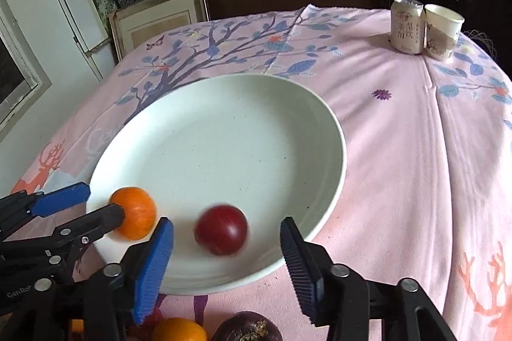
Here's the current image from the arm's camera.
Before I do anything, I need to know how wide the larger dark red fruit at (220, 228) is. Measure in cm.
3.7 centimetres
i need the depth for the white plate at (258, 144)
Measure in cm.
25.3 centimetres
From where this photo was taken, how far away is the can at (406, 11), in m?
0.264 metres
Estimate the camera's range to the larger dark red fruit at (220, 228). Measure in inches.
6.7 inches
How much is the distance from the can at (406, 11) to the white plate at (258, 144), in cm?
33.6 centimetres
